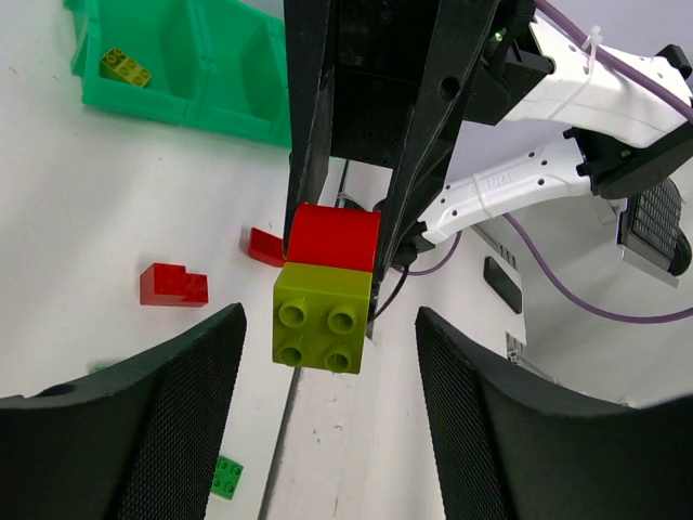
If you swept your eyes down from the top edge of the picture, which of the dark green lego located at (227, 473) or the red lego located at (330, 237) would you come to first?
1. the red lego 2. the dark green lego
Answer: 1. the red lego
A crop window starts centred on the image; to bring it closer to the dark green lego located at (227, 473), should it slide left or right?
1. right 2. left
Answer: 2. left
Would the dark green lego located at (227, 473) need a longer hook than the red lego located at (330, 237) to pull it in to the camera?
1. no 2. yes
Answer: 2. yes
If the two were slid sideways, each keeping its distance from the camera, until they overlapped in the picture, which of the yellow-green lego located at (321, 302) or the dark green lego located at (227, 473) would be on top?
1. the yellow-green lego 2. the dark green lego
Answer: 1. the yellow-green lego
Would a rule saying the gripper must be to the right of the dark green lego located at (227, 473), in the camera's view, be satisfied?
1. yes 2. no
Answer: 1. yes
